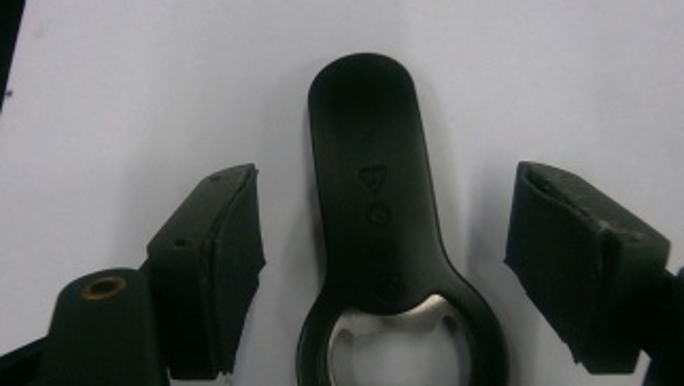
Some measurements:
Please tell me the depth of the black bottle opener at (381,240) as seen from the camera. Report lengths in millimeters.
roughly 101 mm
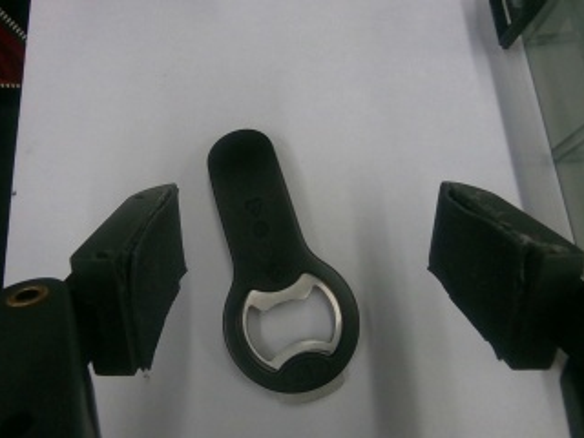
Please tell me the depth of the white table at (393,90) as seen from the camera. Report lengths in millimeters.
roughly 159 mm
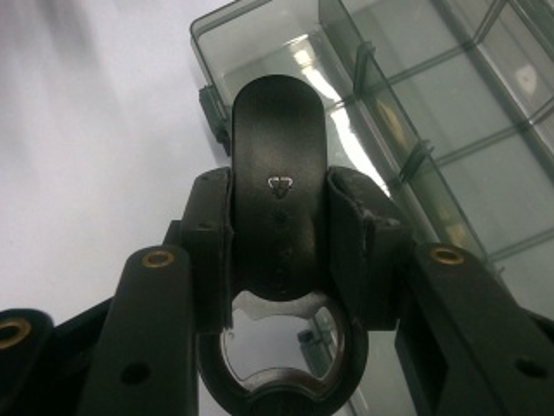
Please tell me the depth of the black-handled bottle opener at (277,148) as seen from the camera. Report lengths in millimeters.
roughly 94 mm
